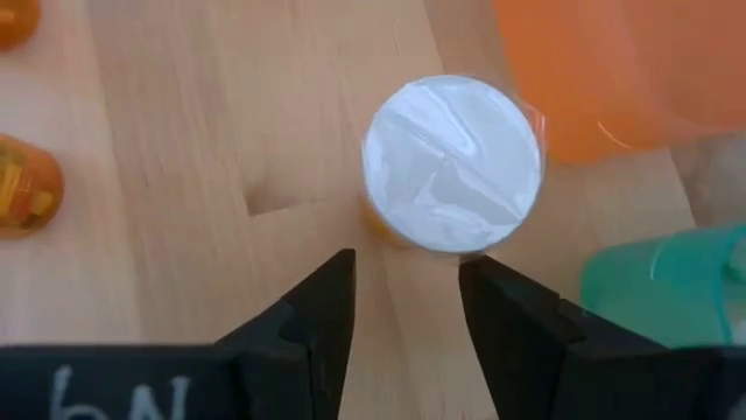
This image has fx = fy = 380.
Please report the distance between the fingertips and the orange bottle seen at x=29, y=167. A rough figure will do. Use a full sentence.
Measured from the fingertips, the orange bottle seen at x=29, y=167 is 0.13m away.
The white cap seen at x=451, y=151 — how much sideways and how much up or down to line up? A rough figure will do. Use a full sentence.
Before approaching the white cap seen at x=451, y=151, the arm must first move 0.01m right and 0.04m up.
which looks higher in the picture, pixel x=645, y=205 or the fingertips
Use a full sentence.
In the picture, pixel x=645, y=205 appears higher than the fingertips.
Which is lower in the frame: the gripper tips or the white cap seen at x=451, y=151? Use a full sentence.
The gripper tips are lower in the frame.
